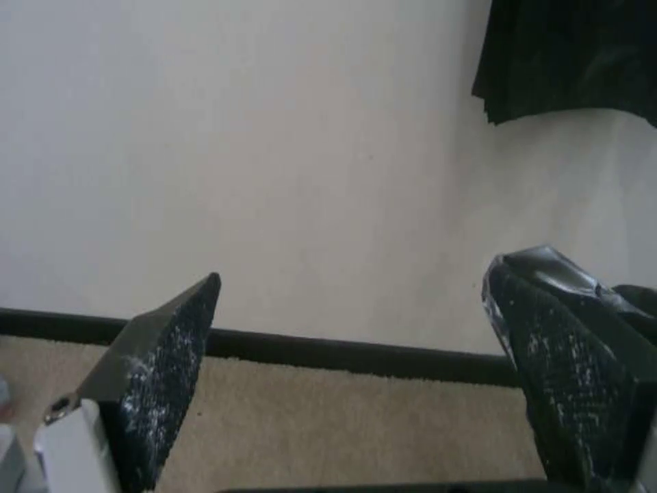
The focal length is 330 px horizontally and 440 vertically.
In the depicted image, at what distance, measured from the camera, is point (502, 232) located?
543mm

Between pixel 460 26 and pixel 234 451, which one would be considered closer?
pixel 460 26

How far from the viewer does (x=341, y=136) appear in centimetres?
50.0

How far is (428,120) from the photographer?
1.580 ft

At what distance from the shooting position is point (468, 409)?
2.016ft

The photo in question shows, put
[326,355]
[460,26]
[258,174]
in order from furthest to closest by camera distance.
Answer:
[326,355]
[258,174]
[460,26]

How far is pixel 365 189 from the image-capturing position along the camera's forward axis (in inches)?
20.93

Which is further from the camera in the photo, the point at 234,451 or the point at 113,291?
the point at 113,291

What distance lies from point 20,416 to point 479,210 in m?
0.812

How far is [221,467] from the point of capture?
0.527 metres

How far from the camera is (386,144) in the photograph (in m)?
0.500

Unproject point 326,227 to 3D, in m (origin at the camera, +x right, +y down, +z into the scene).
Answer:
(-0.002, -0.028, 0.565)

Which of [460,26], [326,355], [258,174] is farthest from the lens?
[326,355]

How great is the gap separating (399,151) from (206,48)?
0.973ft

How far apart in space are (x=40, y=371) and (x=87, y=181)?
0.314m

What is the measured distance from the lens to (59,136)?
0.538 metres

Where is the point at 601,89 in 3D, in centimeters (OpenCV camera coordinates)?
(33.8, -14.9, 41.0)

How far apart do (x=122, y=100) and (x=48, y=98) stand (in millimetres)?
120

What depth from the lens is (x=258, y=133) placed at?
509 millimetres

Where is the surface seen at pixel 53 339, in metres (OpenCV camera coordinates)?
(-0.593, 0.145, 0.718)

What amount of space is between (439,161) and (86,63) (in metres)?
0.532

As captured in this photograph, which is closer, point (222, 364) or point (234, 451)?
point (234, 451)

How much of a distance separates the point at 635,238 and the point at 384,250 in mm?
396
